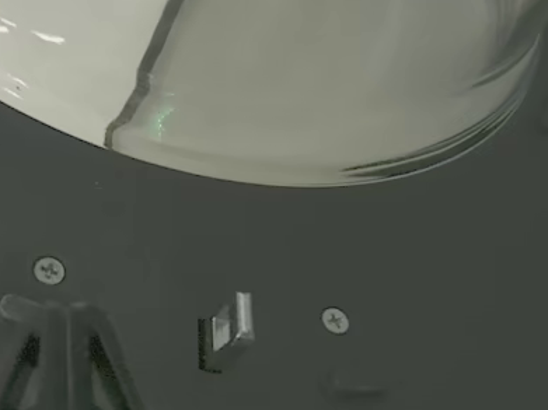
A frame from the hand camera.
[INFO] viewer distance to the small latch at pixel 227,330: 13.1 centimeters
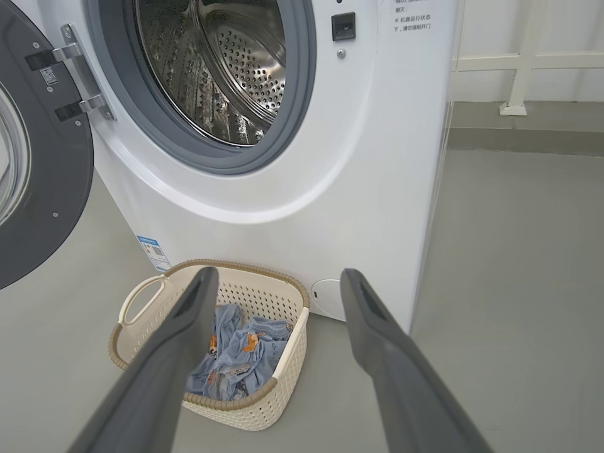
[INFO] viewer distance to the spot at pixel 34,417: 47.2 centimeters
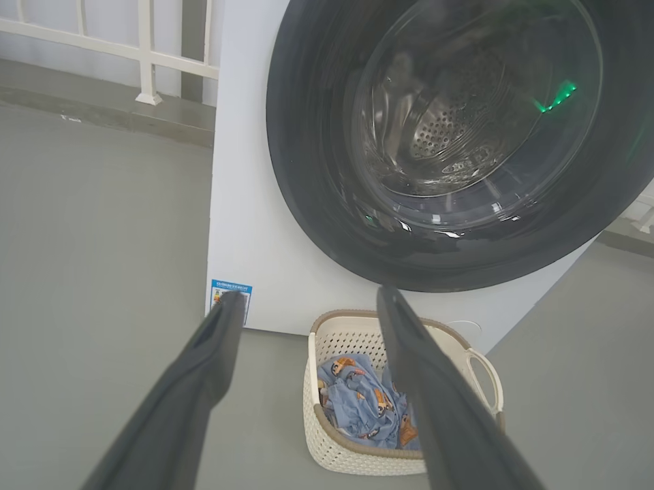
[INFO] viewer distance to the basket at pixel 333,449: 42.9 centimeters
